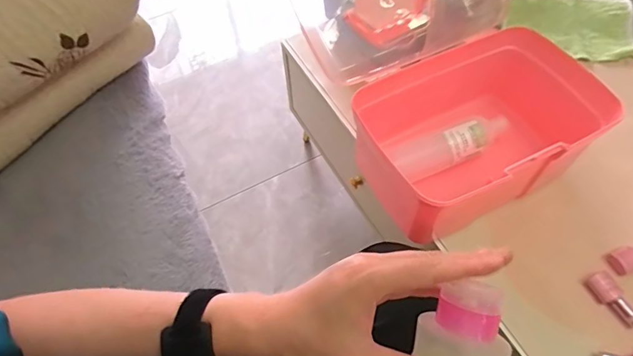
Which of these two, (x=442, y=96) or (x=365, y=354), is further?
(x=442, y=96)

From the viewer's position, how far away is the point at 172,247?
0.600 meters

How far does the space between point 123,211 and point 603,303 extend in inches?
26.35

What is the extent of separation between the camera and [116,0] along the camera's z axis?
65.2 cm

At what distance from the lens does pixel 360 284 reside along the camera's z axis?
267 mm

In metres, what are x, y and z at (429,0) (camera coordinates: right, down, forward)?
(0.181, -0.284, 0.679)

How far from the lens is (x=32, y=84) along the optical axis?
1.988ft

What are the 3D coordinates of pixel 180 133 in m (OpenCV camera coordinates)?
(-0.387, -0.127, 1.199)

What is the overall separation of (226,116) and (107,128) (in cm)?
52.7

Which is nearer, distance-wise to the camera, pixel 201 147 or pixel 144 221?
pixel 144 221

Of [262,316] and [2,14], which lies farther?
[2,14]

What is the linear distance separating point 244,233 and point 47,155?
46.7 cm

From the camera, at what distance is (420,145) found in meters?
0.635

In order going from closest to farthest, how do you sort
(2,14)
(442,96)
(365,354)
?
(365,354), (2,14), (442,96)

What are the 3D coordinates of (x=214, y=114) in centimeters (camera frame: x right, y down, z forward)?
(-29.5, -18.4, 122.0)

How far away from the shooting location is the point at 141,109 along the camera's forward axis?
0.752m

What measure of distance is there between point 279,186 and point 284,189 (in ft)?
0.056

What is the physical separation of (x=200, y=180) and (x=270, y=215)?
0.208 meters

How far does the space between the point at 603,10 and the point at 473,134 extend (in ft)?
1.520

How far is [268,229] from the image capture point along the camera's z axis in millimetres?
1033

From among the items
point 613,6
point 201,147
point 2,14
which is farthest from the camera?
point 201,147

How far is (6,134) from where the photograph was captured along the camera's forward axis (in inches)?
25.67

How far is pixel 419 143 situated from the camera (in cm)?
63.7
